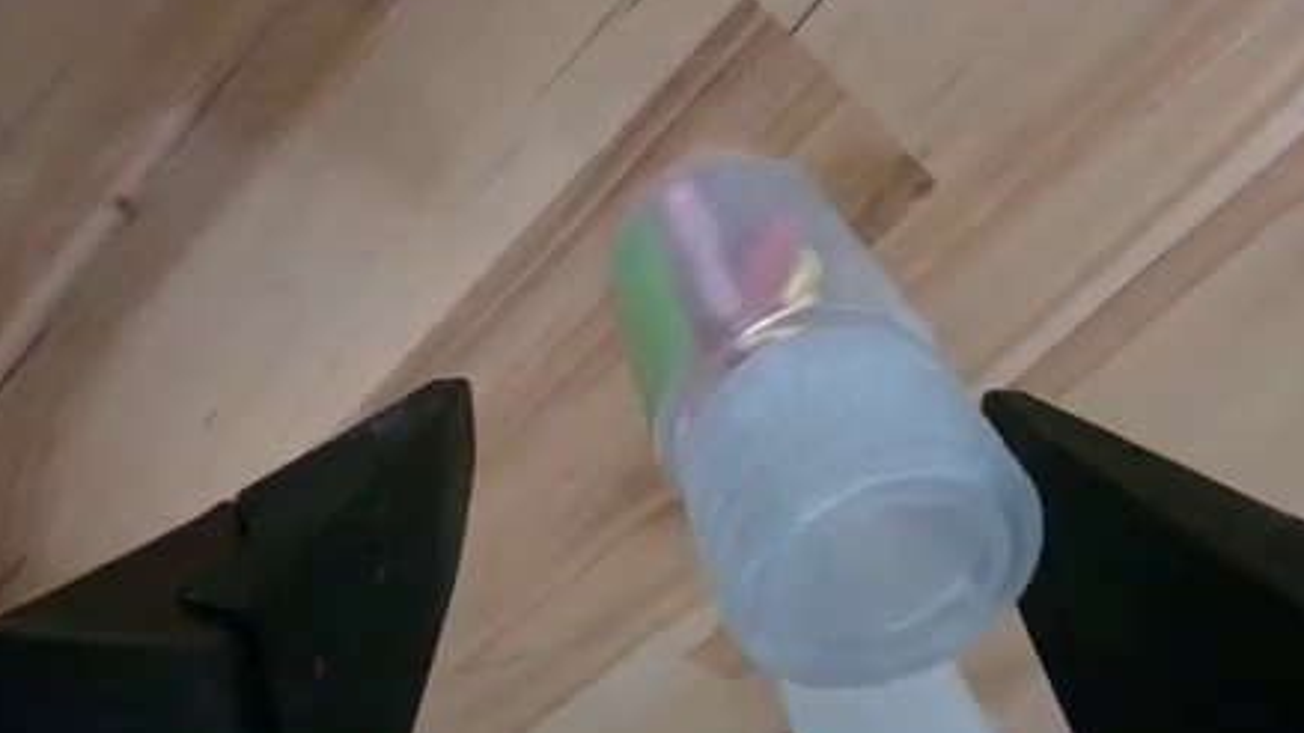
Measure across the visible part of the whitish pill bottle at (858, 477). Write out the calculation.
True size ≈ 2.8 cm
Endpoints: (693, 541), (994, 426)
Apparent size = √((994 − 693)² + (541 − 426)²) = 322 px
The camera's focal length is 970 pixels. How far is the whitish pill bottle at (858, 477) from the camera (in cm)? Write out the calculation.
Depth = focal length × true size / apparent size = 970 × 2.8 / 322 = 8.4 cm
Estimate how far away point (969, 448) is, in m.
0.080
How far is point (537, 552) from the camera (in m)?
0.154
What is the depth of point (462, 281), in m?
0.126
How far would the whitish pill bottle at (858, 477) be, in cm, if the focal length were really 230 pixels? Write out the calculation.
Depth = focal length × true size / apparent size = 230 × 2.8 / 322 = 2.0 cm
